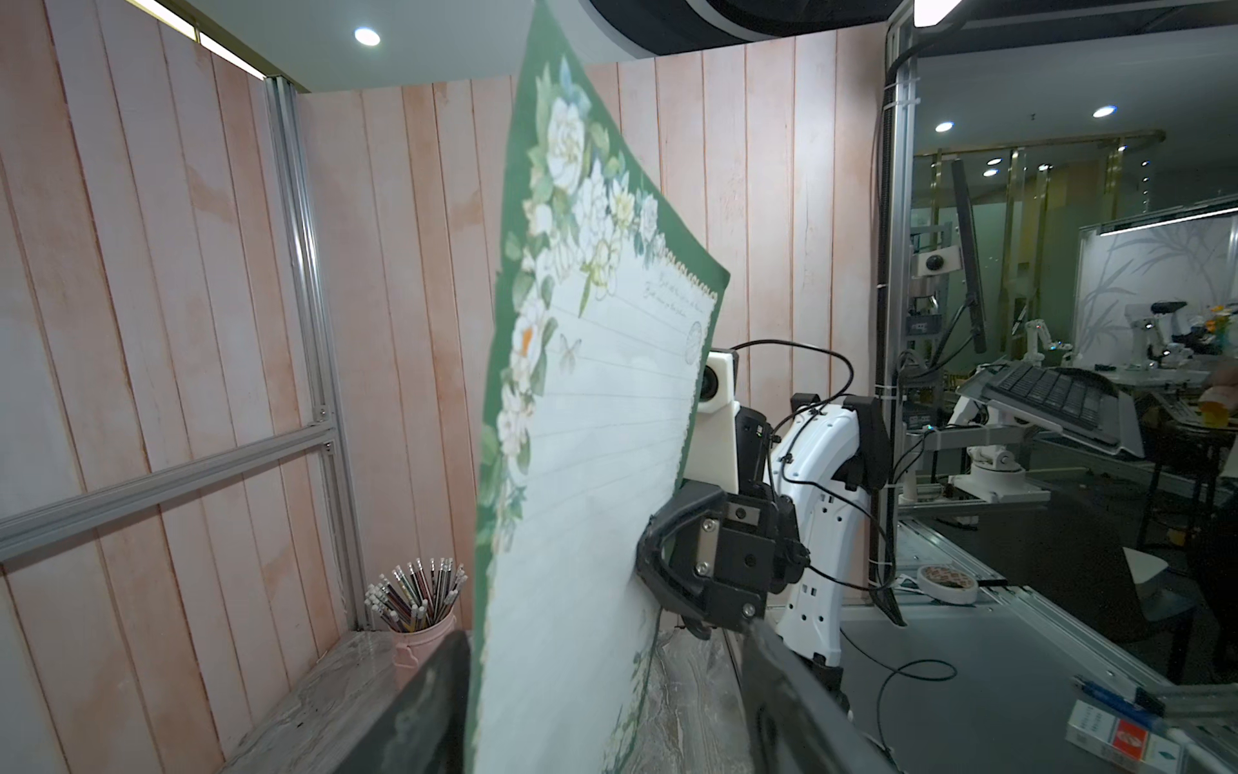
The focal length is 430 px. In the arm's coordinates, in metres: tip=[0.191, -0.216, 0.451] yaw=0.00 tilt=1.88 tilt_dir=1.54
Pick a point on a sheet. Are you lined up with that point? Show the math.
Sheet: pixel (589, 436)
Going straight down, the gripper lands: below the image
Error right in the image ≈ -0.002 m
Error up in the image ≈ 0.040 m
Image right, in the arm's axes = (cos(yaw), sin(yaw)) = (cos(0.00), sin(0.00)) = (1.000, 0.000)
Image up, in the arm's axes = (-sin(yaw), cos(yaw)) = (0.000, 1.000)
Move = error right · image right + error up · image up = -0.002 · (1.000, 0.000) + 0.040 · (0.000, 1.000) = (-0.002, 0.040) m
Target = tip + move = (0.191, -0.216) + (-0.002, 0.040) = (0.189, -0.176) m
Distance to move = √((-0.002)² + 0.040²) = 0.040 m
Lined up (within 0.02 m)? 0.040 ≥ 0.02, so no
